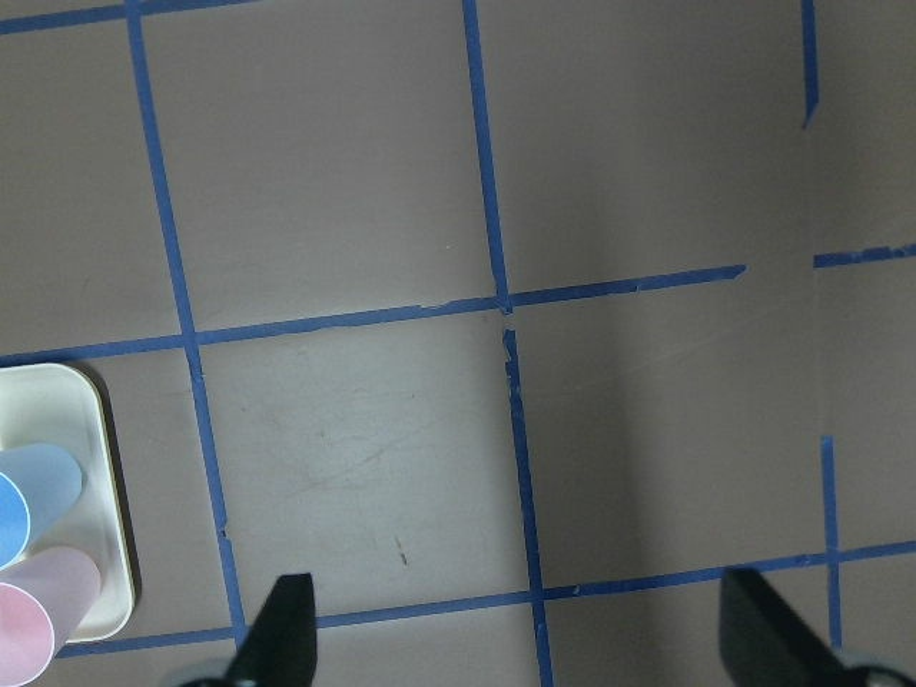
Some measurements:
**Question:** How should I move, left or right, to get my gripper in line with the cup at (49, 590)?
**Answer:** left

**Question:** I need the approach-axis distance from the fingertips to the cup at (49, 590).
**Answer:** approx. 28.9 centimeters

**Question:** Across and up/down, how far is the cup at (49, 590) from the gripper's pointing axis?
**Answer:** left by 30.6 centimeters, down by 14.9 centimeters

